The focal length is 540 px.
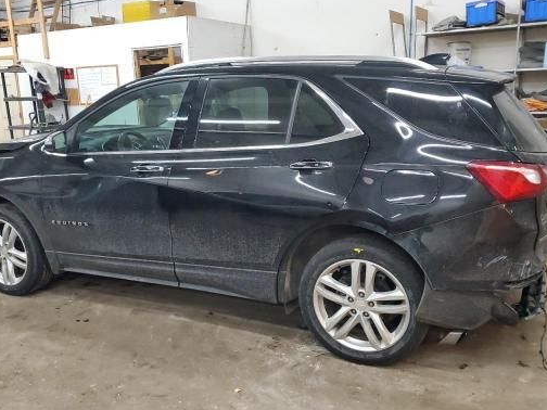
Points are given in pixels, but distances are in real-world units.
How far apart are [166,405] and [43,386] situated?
63cm

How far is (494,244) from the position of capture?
2.28 m

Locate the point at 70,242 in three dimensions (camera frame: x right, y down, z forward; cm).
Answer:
(-124, 23, 324)

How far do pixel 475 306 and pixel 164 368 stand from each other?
1489mm

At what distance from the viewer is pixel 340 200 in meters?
2.45

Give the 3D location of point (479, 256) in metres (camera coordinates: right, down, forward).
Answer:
(0.86, 0.22, 2.30)

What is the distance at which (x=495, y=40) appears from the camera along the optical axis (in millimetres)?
6551

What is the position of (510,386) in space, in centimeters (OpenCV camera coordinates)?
(107, 82, 245)

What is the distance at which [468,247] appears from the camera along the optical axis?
2.28 meters

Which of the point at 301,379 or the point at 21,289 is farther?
the point at 21,289

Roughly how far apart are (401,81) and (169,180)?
1252 millimetres

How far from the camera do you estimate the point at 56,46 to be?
26.6 feet

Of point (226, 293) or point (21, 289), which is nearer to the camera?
point (226, 293)

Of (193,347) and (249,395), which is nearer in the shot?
(249,395)

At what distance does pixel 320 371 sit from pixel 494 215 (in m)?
1.07

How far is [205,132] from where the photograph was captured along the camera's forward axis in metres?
2.81

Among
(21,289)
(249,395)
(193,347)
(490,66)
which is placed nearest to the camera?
(249,395)

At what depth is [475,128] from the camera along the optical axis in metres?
2.32

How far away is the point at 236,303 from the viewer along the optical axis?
3.38 m

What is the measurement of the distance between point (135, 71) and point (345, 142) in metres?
5.59

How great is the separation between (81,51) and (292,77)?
614cm

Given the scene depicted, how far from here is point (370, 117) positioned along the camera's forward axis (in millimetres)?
2460

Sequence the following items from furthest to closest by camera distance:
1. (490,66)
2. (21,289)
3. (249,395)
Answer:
(490,66)
(21,289)
(249,395)
